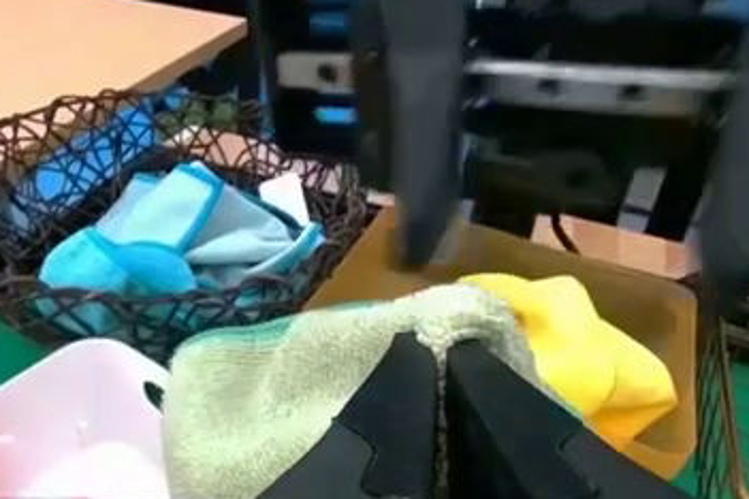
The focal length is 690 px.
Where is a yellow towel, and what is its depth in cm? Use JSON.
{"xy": [602, 369], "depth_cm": 39.0}
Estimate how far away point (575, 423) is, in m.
0.074
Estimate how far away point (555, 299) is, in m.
0.406
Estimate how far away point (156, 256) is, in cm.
42.6
